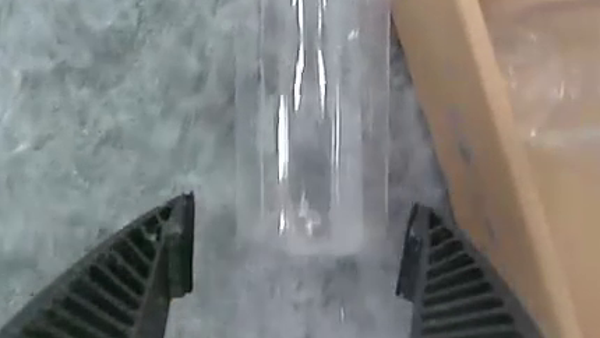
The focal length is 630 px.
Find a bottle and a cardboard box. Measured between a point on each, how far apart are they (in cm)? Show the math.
Bottle: at (311, 37), depth ≈ 20.2 cm
Cardboard box: at (588, 239), depth ≈ 21.3 cm
Offset in the image plane ≈ 11.6 cm
Depth offset = 21.3 - 20.2 = 1.1 cm
Total distance = sqrt(offset in the image plane^2 + depth offset^2) = sqrt(11.6^2 + 1.1^2) = 11.7 cm
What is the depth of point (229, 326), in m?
0.202
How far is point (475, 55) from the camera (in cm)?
15.0
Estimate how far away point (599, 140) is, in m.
0.213
